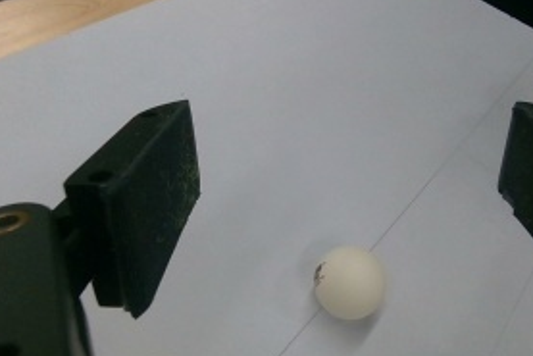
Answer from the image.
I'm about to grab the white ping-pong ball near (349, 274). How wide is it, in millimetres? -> 36 mm
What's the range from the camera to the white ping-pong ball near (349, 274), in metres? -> 0.218 m
